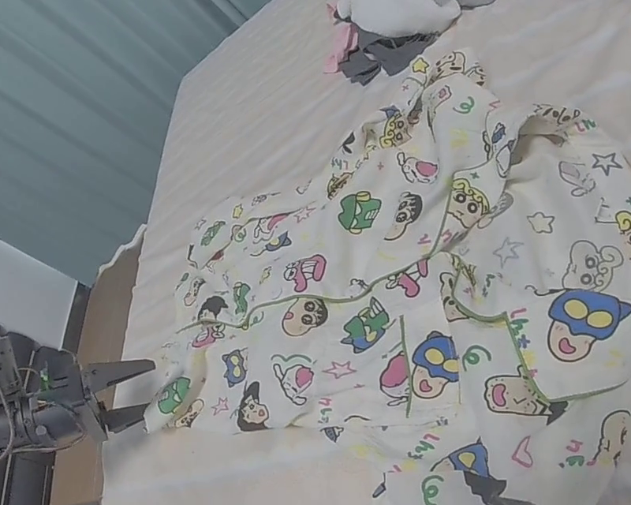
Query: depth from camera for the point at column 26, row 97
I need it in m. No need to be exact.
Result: roughly 1.45m
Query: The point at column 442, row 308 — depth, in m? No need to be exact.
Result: roughly 0.31m
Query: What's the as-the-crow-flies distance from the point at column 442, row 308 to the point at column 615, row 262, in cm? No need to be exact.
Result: roughly 13cm
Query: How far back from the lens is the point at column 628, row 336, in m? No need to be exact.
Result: roughly 0.21m
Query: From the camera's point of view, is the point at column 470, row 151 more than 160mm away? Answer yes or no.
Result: yes
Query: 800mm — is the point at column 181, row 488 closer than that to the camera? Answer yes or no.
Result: yes
